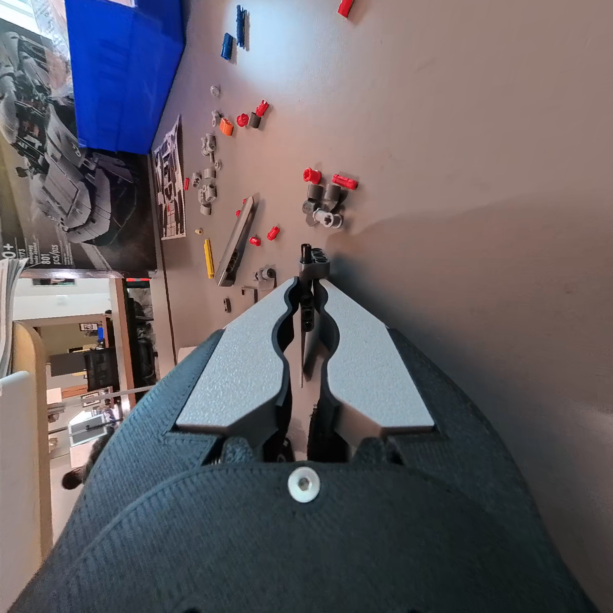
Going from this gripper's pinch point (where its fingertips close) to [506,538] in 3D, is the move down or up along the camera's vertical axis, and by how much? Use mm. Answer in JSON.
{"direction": "down", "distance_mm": 55}

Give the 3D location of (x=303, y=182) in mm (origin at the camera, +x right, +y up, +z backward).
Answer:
(-2, 76, -158)

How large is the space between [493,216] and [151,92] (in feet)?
1.519

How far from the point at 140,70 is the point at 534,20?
1.365ft

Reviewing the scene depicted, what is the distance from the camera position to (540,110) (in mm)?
76

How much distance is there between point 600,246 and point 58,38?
24.51 inches

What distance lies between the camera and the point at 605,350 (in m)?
0.069

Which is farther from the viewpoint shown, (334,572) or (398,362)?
(398,362)

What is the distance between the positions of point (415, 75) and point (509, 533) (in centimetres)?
14.4

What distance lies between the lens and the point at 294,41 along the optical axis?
0.154m

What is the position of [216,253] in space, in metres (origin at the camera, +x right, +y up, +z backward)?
(-0.096, 0.056, -0.274)

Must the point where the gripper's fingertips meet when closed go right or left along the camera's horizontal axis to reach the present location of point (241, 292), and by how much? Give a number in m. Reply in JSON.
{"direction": "left", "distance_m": 0.060}

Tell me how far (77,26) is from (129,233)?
29.3 centimetres

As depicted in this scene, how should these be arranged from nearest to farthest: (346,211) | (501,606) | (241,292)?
(501,606) → (346,211) → (241,292)

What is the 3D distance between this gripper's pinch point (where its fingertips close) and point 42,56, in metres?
0.639

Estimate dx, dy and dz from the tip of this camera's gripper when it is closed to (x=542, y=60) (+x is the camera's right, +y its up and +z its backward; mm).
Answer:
(68, 56, 77)

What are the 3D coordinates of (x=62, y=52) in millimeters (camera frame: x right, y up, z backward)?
(-351, 364, -369)

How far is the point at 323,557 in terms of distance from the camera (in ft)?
0.134

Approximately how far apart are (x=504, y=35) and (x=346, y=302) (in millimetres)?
99

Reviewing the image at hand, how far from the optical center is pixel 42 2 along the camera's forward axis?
1.100ft

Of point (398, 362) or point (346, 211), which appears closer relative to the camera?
point (398, 362)

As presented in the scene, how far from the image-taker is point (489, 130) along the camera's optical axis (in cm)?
8.5

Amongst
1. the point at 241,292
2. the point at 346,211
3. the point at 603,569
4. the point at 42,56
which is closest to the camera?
the point at 603,569

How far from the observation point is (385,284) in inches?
4.71

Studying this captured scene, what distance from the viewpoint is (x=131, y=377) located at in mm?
1411

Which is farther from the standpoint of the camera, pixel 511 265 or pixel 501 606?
pixel 511 265

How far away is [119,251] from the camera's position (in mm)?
480
